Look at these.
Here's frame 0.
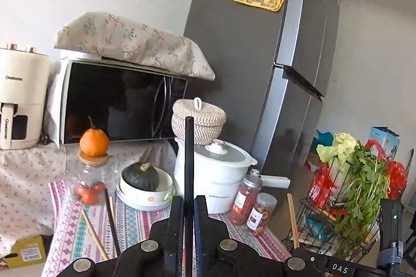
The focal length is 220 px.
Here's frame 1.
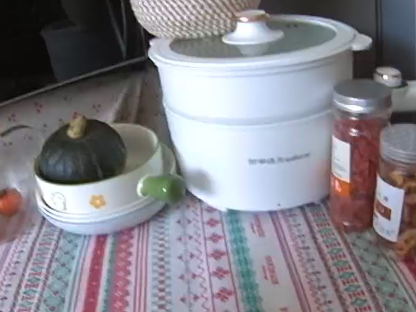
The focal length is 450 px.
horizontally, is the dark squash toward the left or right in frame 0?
Left.

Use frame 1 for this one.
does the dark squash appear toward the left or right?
Left.

